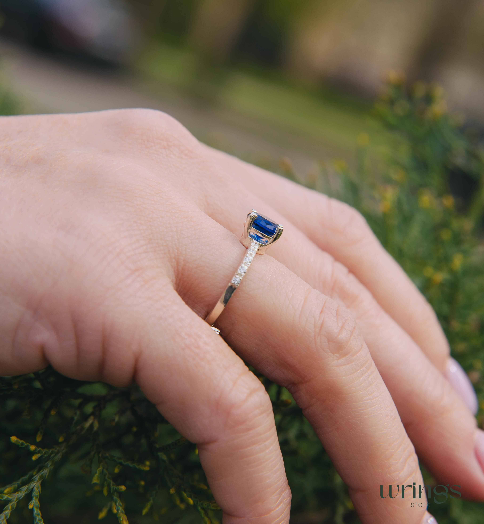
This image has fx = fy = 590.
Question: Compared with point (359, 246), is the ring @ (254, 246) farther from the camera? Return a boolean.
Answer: false

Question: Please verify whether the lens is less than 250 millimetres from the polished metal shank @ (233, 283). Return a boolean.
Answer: true

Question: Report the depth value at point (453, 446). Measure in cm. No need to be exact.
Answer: I'd estimate 12 centimetres.

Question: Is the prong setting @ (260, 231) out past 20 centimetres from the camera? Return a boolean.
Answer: false

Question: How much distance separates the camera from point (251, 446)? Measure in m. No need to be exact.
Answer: Point (251, 446) sits about 0.10 metres away.

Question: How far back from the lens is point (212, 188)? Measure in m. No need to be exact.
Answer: That's 0.12 metres.

